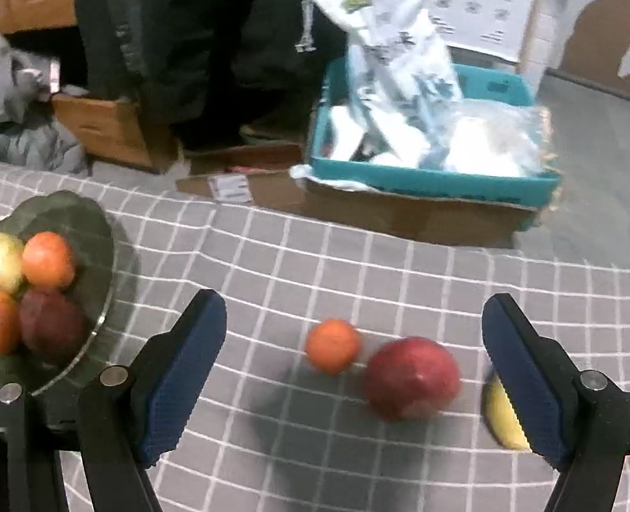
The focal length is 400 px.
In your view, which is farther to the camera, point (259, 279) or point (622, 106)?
point (622, 106)

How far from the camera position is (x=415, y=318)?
362 mm

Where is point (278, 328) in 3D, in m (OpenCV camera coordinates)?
(-0.034, 0.067, 0.359)

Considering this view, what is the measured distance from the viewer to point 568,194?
0.95m

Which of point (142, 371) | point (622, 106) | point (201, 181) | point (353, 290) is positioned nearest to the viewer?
point (142, 371)

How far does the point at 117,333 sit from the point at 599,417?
37.9 centimetres

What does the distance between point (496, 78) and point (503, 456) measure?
0.62 m

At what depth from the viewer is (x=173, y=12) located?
1.502ft

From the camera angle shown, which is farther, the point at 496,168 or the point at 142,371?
the point at 496,168

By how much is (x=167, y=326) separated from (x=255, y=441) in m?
0.13

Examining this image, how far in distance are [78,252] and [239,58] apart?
426 mm

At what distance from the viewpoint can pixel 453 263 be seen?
0.37m

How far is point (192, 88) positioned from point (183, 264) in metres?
0.35

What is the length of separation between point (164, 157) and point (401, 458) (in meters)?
0.91

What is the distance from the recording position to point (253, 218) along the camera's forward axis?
406 millimetres

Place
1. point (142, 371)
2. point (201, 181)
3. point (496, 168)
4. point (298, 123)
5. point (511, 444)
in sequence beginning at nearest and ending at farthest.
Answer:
point (142, 371) < point (511, 444) < point (496, 168) < point (201, 181) < point (298, 123)

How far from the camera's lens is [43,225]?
0.42 meters

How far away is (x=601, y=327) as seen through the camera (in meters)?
0.33

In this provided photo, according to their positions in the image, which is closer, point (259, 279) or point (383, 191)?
point (259, 279)

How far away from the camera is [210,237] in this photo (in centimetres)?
39.3

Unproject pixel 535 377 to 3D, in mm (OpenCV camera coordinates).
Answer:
(48, 29, 76)

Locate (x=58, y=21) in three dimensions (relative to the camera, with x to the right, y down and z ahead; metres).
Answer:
(-0.598, -0.487, 0.635)

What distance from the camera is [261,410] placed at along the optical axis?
0.32m
